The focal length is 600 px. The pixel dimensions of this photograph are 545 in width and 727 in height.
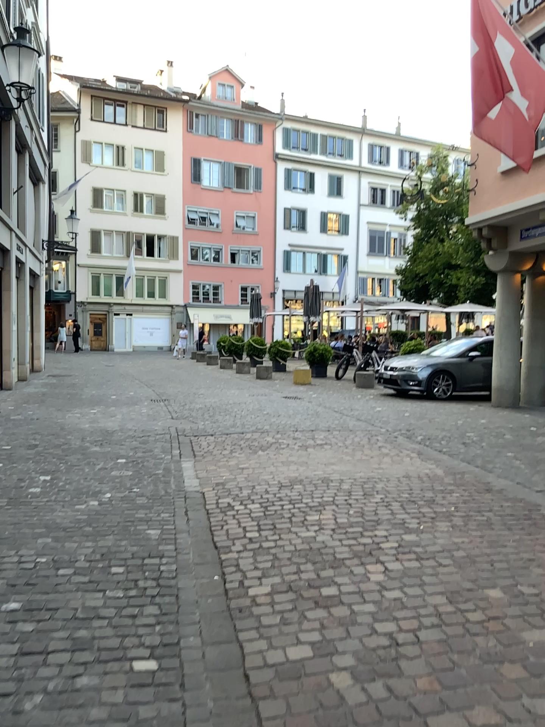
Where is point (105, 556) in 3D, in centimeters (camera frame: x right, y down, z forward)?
(-98, 119, 357)

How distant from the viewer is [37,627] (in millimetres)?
2701

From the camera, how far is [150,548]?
373cm

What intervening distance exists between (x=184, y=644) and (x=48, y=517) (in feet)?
6.73

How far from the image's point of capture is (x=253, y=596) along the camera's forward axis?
3.05 m

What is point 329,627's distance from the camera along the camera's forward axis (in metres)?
2.70

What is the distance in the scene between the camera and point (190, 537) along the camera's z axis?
3.95 m

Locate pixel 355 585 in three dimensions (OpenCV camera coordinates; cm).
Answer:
(43, 119, 314)

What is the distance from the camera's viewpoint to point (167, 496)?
4.83m

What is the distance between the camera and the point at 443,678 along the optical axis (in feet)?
7.49

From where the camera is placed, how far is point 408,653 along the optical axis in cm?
247

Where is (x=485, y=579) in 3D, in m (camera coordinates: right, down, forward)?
(1.14, 1.19, 3.20)

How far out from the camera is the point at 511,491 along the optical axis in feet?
16.2

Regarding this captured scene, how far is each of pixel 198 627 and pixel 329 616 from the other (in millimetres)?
604
